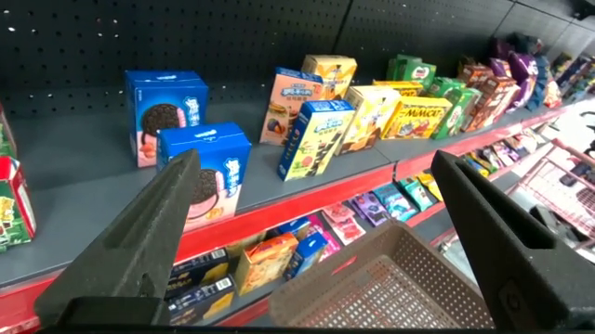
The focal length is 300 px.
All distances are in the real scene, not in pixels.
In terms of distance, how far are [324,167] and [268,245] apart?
0.978 ft

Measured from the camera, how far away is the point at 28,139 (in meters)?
0.465

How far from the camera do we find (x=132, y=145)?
487mm

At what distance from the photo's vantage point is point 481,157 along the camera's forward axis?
70.47 inches

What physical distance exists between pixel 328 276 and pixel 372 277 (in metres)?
0.136

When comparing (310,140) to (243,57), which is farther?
(243,57)

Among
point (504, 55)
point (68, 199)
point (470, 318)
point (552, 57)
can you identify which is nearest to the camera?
point (68, 199)

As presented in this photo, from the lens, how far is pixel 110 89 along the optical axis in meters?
0.550

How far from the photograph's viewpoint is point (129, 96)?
1.430ft

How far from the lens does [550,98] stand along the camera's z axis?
1.485 m

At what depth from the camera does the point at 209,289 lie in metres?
0.715

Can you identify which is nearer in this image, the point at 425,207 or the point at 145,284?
the point at 145,284

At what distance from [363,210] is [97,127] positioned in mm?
951

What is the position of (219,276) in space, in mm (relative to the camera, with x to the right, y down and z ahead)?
(-205, 305, 828)

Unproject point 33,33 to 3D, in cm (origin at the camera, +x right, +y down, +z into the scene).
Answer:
(-38.8, -19.6, 45.1)

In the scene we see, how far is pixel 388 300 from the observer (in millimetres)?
600

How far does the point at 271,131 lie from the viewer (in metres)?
0.606

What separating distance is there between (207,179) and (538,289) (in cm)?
34.4

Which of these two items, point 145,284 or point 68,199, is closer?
point 145,284

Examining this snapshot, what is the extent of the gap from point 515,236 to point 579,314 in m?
0.022

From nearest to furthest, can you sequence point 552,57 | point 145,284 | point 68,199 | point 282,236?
point 145,284 < point 68,199 < point 282,236 < point 552,57

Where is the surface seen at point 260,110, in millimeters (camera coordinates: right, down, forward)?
(-81, -129, 714)
